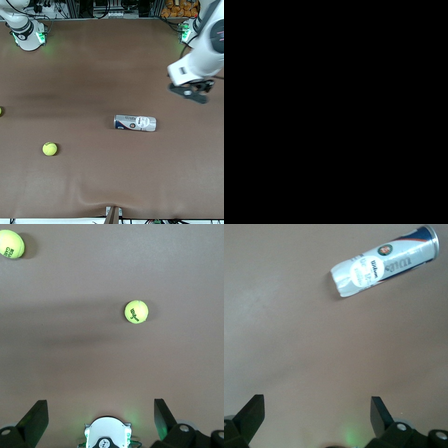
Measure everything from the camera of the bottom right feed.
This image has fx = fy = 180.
Would you need to slide right to line up with the Wilson ball can at <383, 263>? -> yes
Looking down the gripper's axis, how far ahead of the tips is the Wilson ball can at <383, 263>? -> ~8.6 inches
In the gripper's own coordinates, how far up or down is the Wilson ball can at <383, 263> from its approach axis? -> 7.7 inches up
